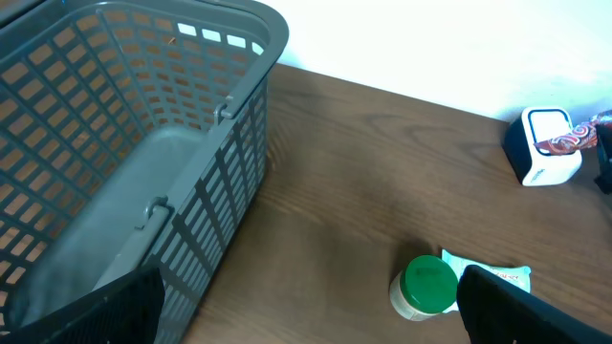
| forward distance from fingertips along the tool axis to the green-lidded jar (cm) | 20.5 |
| the green-lidded jar lateral offset from the gripper axis (cm) | 14.0 to the right |
| the green-lidded jar up/down offset (gripper frame) (cm) | 21.7 down |
